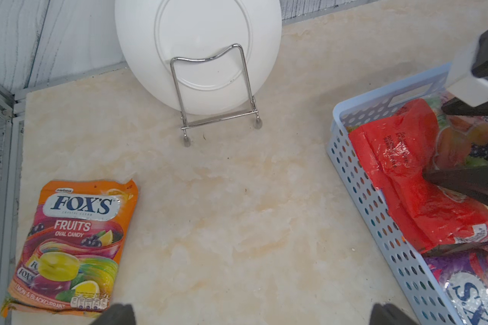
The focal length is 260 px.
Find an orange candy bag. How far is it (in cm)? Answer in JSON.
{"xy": [66, 270], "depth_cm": 29.8}
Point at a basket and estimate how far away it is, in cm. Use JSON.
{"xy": [373, 105], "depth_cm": 32.9}
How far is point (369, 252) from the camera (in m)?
0.321
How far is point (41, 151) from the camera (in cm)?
39.3
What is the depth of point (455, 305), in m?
0.245
